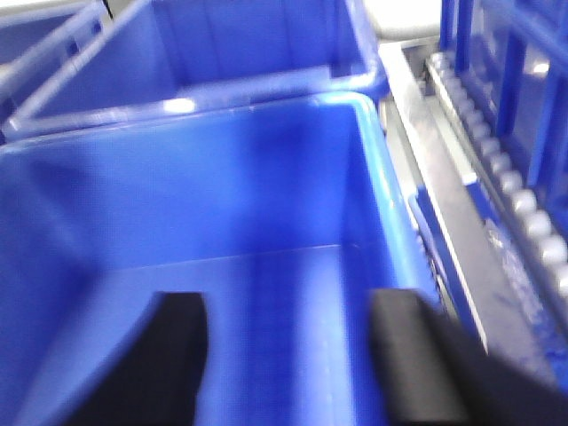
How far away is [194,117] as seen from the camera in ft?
1.233

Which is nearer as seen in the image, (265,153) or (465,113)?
(265,153)

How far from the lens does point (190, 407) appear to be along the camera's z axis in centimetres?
8.8

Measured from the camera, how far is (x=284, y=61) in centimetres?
79.6

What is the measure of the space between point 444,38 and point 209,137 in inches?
21.09

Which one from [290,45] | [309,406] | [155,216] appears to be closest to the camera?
[309,406]

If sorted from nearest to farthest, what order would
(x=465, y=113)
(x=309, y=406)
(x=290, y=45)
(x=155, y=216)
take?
(x=309, y=406) < (x=155, y=216) < (x=465, y=113) < (x=290, y=45)

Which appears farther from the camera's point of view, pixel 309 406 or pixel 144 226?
pixel 144 226

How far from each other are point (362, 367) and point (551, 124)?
0.922 ft

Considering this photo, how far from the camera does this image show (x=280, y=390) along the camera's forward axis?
1.170ft

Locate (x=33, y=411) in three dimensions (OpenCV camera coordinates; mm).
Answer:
(-218, 186, 387)

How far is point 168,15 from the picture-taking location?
2.551 feet

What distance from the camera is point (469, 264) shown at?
0.395 metres

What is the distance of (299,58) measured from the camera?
79.5 cm

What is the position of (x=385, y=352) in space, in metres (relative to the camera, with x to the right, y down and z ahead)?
(0.023, 0.033, 0.094)

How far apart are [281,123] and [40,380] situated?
326 millimetres

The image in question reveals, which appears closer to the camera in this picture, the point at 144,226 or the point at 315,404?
the point at 315,404

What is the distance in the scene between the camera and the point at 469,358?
0.083 meters

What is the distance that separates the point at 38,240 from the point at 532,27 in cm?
50.1

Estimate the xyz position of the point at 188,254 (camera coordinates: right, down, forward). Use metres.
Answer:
(-0.095, 0.055, 0.455)

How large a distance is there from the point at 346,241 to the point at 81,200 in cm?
26.0

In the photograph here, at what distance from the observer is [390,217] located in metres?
0.258

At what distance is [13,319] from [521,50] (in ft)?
1.797
